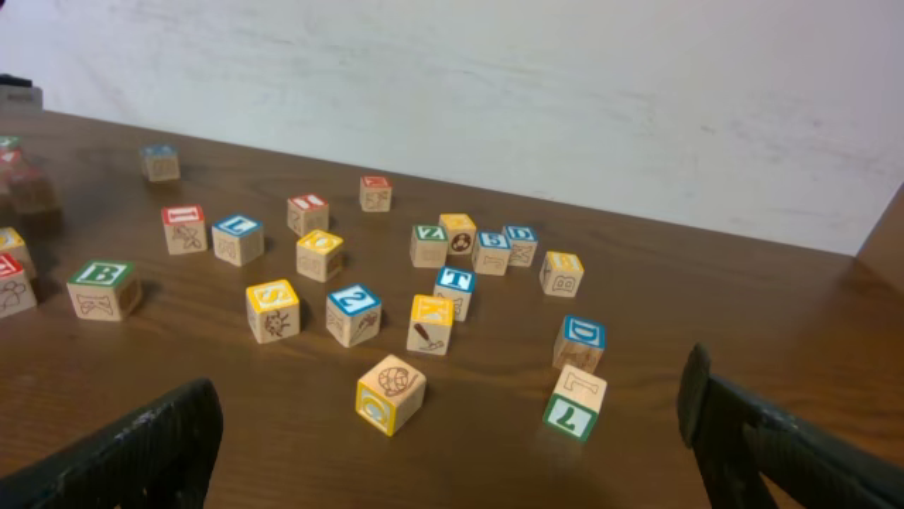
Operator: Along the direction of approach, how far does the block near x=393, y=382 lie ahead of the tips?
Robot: about 0.145 m
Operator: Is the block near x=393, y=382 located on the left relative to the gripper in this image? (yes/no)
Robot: yes
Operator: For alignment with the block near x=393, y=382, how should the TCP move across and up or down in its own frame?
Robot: 0.033 m to the left, 0.113 m down
